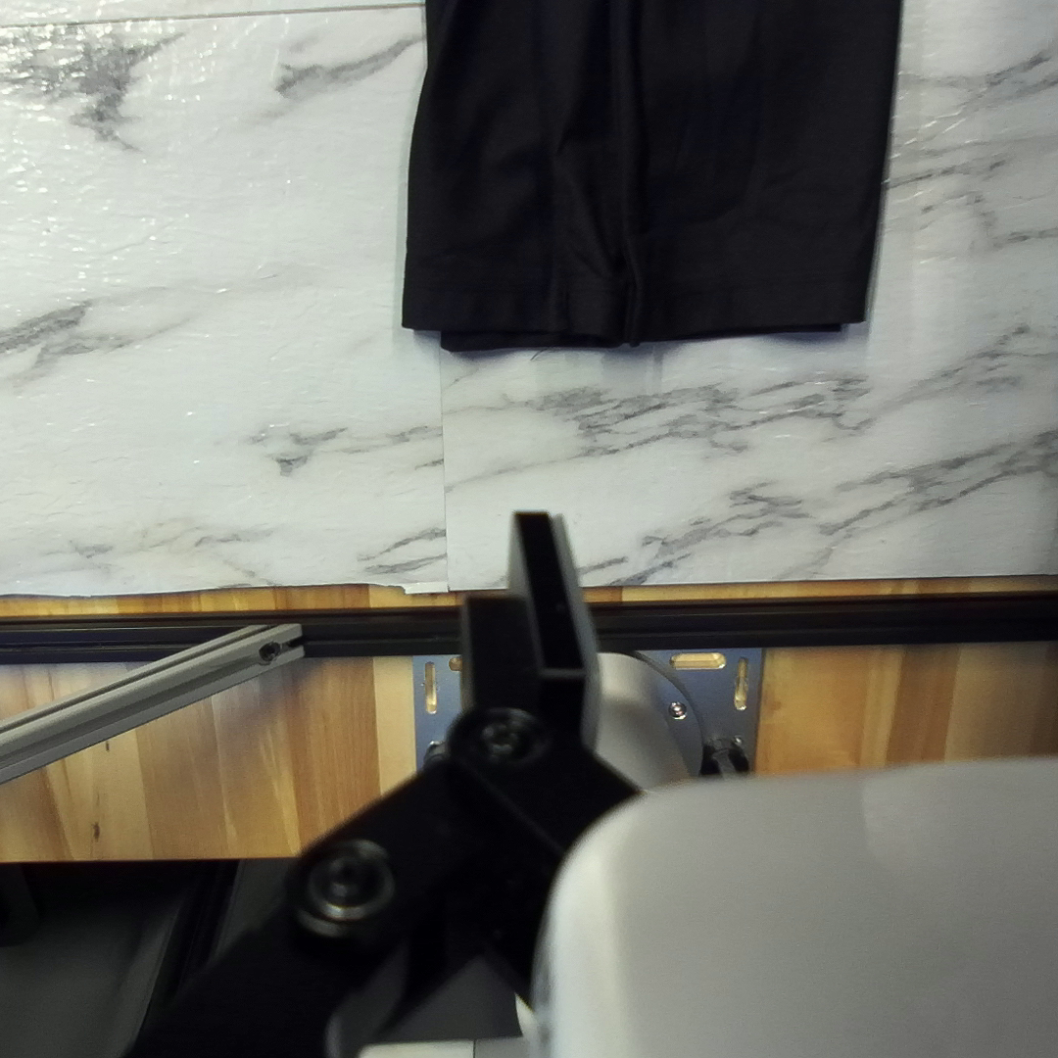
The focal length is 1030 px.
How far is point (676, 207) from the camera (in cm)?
46.6
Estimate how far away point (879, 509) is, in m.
0.52
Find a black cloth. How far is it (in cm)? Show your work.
Location: (649, 141)
Opposite edges: (410, 175), (882, 175)
Size in pixels = 882 - 410 = 472 px
True size: about 20.8 cm
Depth = focal length * true size / size in pixels = 1030 * 20.8 / 472 = 45.4 cm
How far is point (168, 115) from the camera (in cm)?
46.8
